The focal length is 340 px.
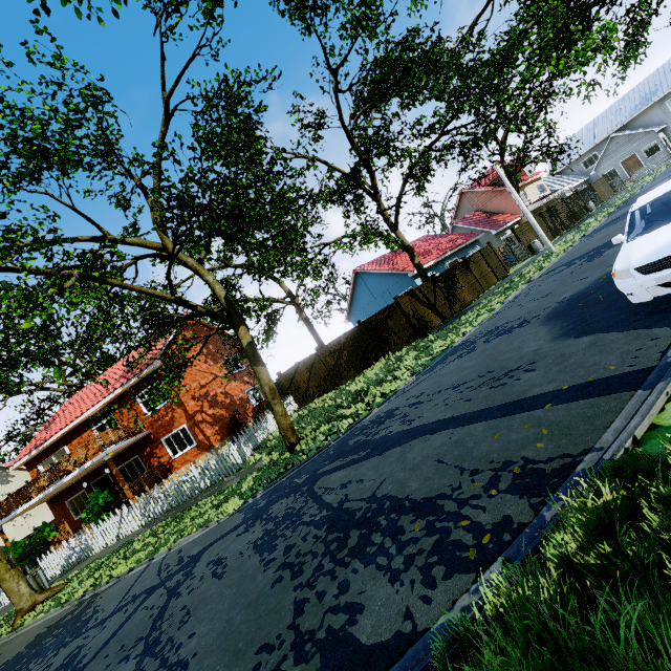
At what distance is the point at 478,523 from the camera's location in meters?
3.18

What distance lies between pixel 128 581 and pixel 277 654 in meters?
7.56

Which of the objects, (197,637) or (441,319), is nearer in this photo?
(197,637)

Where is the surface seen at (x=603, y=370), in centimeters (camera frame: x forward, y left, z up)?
(441, -352, -46)

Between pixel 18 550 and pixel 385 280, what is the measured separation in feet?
92.6

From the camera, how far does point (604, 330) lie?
555 cm

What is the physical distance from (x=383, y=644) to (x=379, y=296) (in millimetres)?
27526

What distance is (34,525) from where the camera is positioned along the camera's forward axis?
2769cm

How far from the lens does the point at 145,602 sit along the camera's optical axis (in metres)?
6.28

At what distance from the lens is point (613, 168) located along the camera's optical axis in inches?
1596

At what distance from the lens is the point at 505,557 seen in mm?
2688

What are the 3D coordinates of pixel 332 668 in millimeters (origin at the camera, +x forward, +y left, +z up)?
(2652, 21, -2632)

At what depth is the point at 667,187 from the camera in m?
5.91

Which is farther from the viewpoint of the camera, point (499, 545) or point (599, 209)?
point (599, 209)

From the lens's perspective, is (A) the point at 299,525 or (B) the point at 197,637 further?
(A) the point at 299,525

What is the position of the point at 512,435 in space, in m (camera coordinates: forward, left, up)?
(4.23, -2.23, -1.26)

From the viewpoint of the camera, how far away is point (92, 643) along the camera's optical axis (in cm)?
592

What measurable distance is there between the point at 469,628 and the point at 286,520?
4340mm

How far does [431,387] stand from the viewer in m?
8.48

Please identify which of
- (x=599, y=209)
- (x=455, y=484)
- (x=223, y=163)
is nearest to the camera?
(x=455, y=484)

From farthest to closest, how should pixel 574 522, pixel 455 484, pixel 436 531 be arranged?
pixel 455 484 > pixel 436 531 > pixel 574 522

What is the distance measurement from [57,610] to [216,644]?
398 inches

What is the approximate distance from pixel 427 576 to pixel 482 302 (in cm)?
1630
